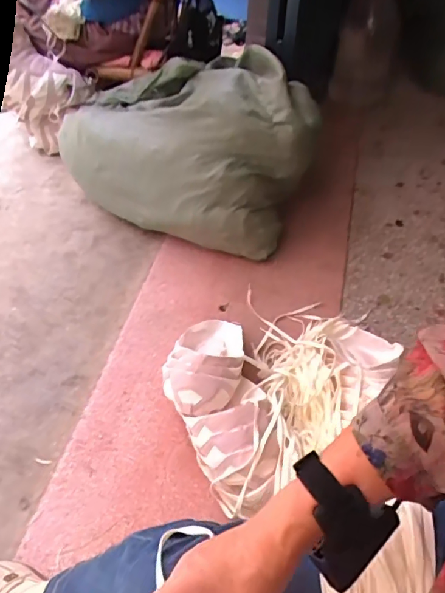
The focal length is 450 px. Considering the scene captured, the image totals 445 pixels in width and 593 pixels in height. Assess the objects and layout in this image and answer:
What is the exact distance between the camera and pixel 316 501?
30.6cm

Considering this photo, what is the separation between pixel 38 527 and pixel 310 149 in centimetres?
101.8

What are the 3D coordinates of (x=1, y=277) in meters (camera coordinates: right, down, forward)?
(-0.614, -0.052, 1.259)

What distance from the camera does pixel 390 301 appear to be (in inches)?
45.38

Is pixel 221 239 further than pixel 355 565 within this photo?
Yes

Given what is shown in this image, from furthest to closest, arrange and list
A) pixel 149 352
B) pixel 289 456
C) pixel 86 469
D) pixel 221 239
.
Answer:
pixel 221 239
pixel 149 352
pixel 86 469
pixel 289 456

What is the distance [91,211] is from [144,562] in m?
1.14

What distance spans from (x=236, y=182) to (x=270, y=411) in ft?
1.87

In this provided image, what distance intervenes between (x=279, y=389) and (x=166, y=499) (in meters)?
0.30

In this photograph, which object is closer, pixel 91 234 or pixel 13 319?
pixel 13 319

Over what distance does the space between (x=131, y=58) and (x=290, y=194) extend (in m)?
0.72

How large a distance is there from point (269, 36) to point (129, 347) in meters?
0.88

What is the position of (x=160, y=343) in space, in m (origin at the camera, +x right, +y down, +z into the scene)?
(-0.149, 0.112, 1.081)

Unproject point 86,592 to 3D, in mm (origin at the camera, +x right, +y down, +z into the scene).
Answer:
(-153, 332, 507)

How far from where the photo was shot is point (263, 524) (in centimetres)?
32.5

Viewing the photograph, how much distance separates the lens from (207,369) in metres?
0.84

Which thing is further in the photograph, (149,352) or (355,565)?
(149,352)

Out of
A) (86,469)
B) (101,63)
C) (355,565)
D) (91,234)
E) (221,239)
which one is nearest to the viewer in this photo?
(355,565)

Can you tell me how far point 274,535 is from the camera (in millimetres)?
312

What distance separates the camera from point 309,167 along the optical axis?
1182 millimetres

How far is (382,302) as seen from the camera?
3.765ft

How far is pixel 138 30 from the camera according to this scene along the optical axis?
1409 millimetres

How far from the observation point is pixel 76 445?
91.0cm
